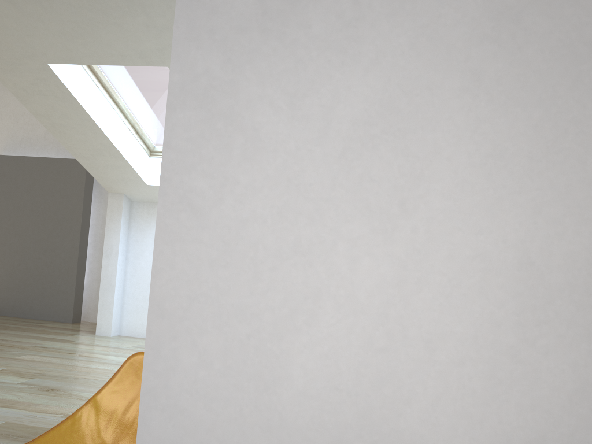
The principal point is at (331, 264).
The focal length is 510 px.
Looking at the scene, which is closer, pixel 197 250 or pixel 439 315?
pixel 439 315

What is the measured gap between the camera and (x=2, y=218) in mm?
7168

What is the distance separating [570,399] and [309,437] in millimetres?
130

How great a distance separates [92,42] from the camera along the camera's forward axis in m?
3.87

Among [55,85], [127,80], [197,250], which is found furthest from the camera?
[127,80]

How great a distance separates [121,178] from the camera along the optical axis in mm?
5800

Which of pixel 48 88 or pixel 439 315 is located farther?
pixel 48 88

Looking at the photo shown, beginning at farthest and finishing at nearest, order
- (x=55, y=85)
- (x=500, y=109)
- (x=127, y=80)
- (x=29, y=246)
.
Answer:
(x=29, y=246), (x=127, y=80), (x=55, y=85), (x=500, y=109)

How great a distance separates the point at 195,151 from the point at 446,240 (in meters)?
0.14

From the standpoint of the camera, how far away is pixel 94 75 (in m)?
4.75

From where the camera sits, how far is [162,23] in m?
3.61

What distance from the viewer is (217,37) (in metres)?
0.28

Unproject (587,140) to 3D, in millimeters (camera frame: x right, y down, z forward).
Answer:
(124, -60, 249)

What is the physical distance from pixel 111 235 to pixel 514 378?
6.52m

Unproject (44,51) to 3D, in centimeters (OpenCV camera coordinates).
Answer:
(-226, -168, 404)

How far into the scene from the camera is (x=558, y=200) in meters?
0.25

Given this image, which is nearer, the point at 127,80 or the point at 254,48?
the point at 254,48

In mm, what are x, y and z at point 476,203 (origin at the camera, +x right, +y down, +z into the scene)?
(72, -31, 256)

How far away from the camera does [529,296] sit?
0.25 meters

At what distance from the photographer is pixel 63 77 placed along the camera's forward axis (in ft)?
14.3

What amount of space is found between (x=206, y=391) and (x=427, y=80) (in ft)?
0.66

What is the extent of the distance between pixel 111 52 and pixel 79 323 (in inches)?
170

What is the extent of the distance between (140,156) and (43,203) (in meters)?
2.36
